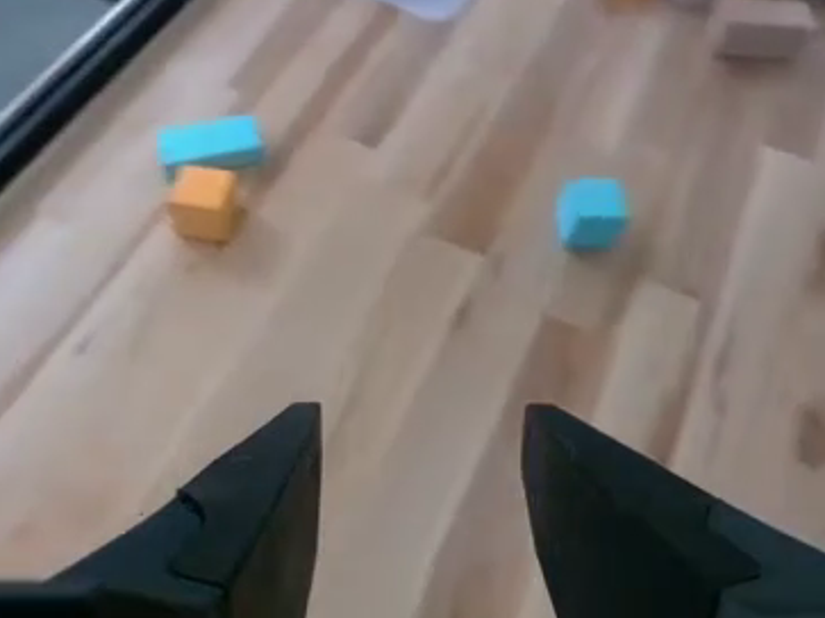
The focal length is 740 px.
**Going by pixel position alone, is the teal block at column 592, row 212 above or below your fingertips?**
Above

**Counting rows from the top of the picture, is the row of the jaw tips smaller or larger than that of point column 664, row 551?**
Smaller

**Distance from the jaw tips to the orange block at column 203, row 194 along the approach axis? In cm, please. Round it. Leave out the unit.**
31

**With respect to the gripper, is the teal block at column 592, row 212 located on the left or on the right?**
right

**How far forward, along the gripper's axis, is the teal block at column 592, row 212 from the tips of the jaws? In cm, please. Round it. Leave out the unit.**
31

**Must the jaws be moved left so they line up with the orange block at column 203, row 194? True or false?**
True

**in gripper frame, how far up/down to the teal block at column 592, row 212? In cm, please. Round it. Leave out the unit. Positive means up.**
-3

